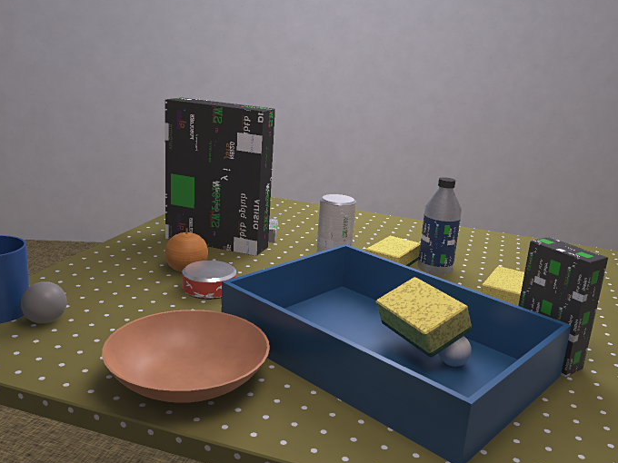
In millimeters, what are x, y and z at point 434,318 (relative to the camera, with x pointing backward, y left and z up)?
(-765, -159, -109)

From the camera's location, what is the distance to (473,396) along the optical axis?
0.602m

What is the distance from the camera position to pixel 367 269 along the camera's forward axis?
0.981 meters

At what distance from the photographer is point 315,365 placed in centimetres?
73.2

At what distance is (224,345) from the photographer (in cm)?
78.8

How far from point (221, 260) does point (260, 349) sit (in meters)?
0.390

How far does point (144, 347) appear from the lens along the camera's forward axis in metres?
0.766

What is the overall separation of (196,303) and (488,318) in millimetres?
430

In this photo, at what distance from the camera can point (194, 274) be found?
95.1cm

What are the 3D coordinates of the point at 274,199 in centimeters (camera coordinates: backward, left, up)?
(-153.3, 8.6, 8.1)

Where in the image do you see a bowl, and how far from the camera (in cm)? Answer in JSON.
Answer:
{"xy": [185, 354], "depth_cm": 78.1}

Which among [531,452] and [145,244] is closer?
[531,452]

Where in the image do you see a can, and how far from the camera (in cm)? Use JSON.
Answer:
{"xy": [335, 221], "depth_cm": 108.8}

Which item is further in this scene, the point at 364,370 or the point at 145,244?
the point at 145,244

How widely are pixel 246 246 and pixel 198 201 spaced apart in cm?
12.4

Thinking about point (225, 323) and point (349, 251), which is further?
point (349, 251)

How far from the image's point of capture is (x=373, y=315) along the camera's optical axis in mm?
927

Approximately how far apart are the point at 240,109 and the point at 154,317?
17.23 inches

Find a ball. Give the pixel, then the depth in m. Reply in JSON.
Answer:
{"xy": [44, 302], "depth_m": 0.816}

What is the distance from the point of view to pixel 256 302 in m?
0.788
